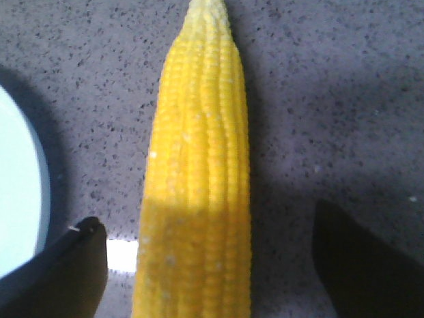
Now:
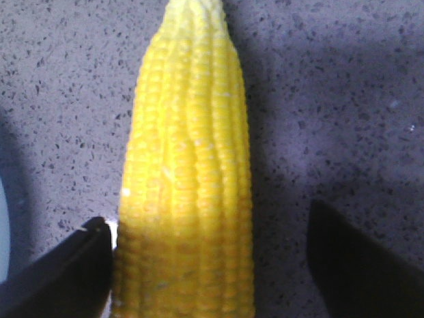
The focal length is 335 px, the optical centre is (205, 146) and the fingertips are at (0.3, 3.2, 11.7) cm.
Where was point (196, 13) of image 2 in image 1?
[208, 21]
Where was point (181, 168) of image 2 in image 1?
[196, 133]
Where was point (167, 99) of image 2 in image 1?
[186, 83]
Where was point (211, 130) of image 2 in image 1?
[218, 106]
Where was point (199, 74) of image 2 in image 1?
[210, 65]
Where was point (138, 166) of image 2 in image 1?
[163, 133]
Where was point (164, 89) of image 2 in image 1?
[183, 75]
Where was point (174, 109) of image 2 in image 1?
[191, 90]
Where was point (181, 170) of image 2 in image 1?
[196, 135]
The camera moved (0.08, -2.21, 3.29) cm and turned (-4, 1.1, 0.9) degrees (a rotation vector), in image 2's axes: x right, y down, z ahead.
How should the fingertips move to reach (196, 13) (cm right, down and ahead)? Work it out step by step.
In image 1: (208, 21)
Lens distortion: small
Without the rotation = (208, 21) rotated by (4, -1.1, -0.9) degrees = (199, -6)
Disparity in y = -6 - 13 = -19 px
Pixels from centre = -6 - 146 = -152 px
Depth = (focal length * move down - pixels from centre * move ahead) / disparity = (335 * (-2.21) - (-152) * 3.29) / (-19) = (-740.35 - (-500.08)) / (-19) = -240.27 / (-19) = 12.6 cm
Right of the camera = (x - centre x) * depth / focal length = (196 - 205) * 12.6 / 335 = -0.3 cm
Down from the camera = (y - centre y) * depth / focal length = (13 - 146) * 12.6 / 335 = -5.0 cm
Offset = (right, down, depth) - fingertips = (-0.3, -5.0, 12.6) - (0.3, 3.2, 11.7) = (-0.6, -8.2, 0.9) cm
Between the fingers? no
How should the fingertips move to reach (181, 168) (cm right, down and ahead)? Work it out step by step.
In image 1: (196, 133)
Lens distortion: small
Without the rotation = (196, 133) rotated by (4, -1.1, -0.9) degrees = (189, 110)
Disparity in y = 110 - 168 = -58 px
Pixels from centre = 110 - 146 = -36 px
Depth = (focal length * move down - pixels from centre * move ahead) / disparity = (335 * (-2.21) - (-36) * 3.29) / (-58) = (-740.35 - (-118.44)) / (-58) = -621.91 / (-58) = 10.7 cm
Right of the camera = (x - centre x) * depth / focal length = (181 - 205) * 10.7 / 335 = -0.8 cm
Down from the camera = (y - centre y) * depth / focal length = (168 - 146) * 10.7 / 335 = 0.7 cm
Offset = (right, down, depth) - fingertips = (-0.8, 0.7, 10.7) - (0.3, 3.2, 11.7) = (-1.1, -2.5, -1.0) cm
Between the fingers? no
